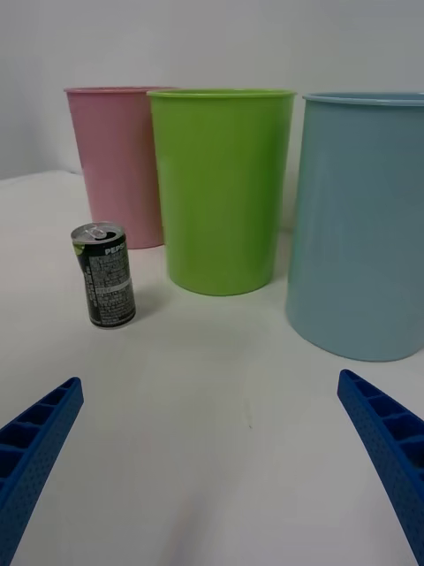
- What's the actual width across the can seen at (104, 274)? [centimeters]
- around 4.6 cm
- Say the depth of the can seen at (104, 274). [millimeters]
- around 341 mm
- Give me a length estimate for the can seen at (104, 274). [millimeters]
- around 113 mm
